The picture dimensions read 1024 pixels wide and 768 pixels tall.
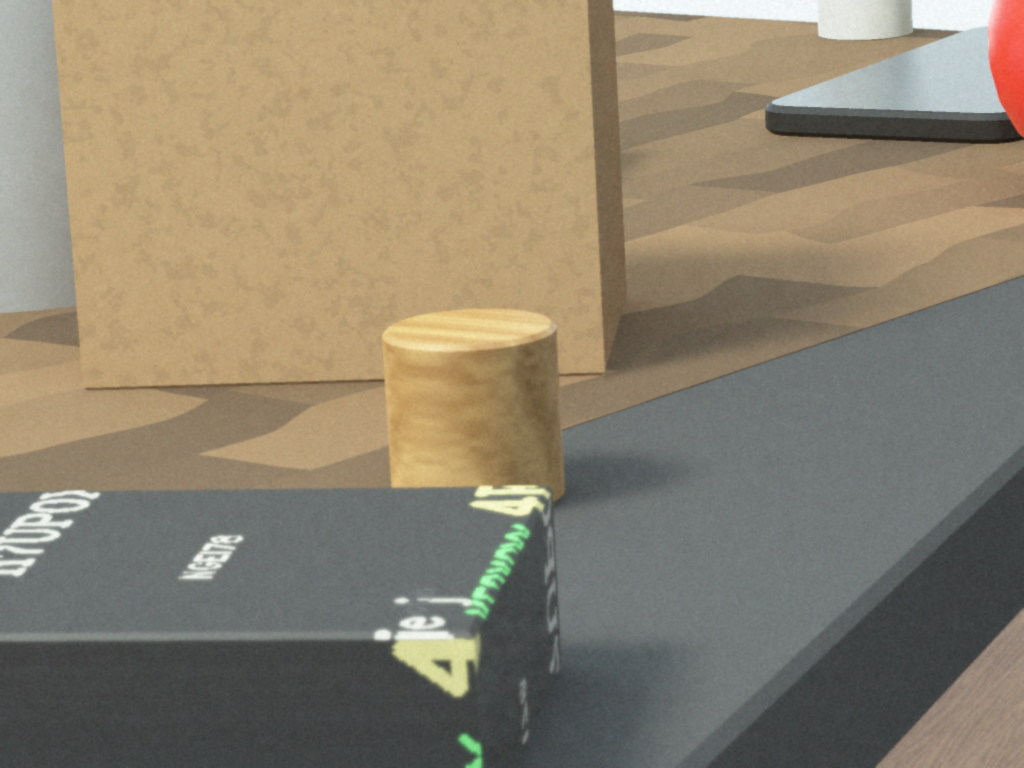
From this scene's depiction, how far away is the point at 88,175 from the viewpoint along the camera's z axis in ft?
2.38

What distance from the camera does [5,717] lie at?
47.9 cm

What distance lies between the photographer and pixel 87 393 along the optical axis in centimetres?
73.3

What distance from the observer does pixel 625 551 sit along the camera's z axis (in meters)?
0.60

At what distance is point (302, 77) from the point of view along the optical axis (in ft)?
2.35

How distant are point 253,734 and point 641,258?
1.233 ft

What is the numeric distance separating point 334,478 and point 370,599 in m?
0.17

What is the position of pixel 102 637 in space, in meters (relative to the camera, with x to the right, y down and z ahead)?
(-0.053, 0.033, 0.474)

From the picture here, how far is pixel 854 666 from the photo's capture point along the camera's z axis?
0.56 m

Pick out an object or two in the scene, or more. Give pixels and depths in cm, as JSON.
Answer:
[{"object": "phone", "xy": [905, 99], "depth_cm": 98.8}]

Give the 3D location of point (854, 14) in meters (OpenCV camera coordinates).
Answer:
(0.108, -0.117, 1.155)

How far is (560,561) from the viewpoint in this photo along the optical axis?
0.60m

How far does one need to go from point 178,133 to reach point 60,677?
259 millimetres

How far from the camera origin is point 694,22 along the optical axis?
1.22 m

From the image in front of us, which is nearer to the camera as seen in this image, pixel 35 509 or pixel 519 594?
pixel 519 594

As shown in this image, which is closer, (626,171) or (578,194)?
(578,194)

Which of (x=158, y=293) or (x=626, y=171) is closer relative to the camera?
(x=158, y=293)

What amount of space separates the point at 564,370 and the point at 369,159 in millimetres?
57
